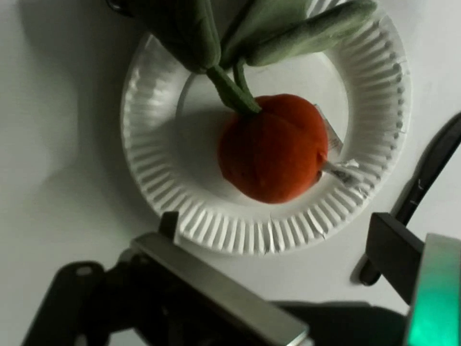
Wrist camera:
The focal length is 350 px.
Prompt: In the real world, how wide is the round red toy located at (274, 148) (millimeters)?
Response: Maybe 67 millimeters.

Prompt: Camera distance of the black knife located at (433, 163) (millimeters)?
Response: I'd estimate 309 millimeters.

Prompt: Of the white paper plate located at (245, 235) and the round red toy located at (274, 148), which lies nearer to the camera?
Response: The round red toy sits closer.

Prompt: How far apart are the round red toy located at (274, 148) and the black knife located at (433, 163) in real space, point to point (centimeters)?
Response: About 18.3 centimeters.

